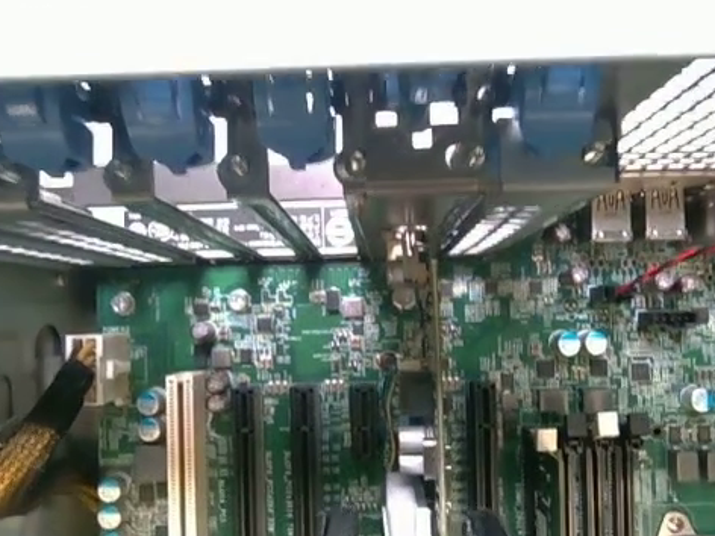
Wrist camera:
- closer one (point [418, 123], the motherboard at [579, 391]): point [418, 123]
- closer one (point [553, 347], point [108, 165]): point [108, 165]
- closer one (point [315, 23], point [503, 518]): point [315, 23]
